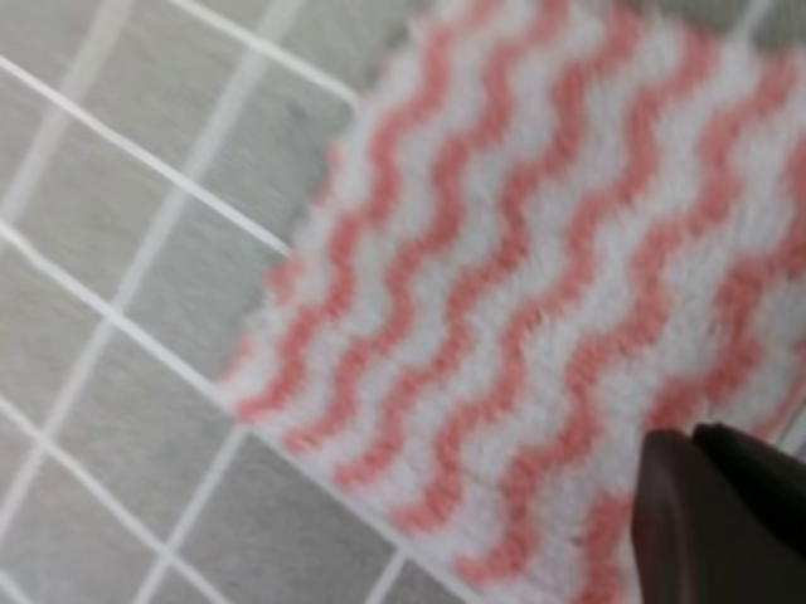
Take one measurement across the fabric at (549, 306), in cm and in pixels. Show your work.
Actual span ~ 11.8 cm
Edge pixels: (426, 551), (689, 30)
Span in the image = sqrt((689 - 426)**2 + (551 - 30)**2) = 584 px
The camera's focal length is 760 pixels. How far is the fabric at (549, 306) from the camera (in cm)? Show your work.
Depth = focal length * actual span / span in the image = 760 * 11.8 / 584 = 15.4 cm
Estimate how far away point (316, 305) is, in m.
0.18
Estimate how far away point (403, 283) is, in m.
0.17
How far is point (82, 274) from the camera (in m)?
0.20
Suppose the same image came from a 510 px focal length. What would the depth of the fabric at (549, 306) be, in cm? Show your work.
Depth = focal length * actual span / span in the image = 510 * 11.8 / 584 = 10.3 cm
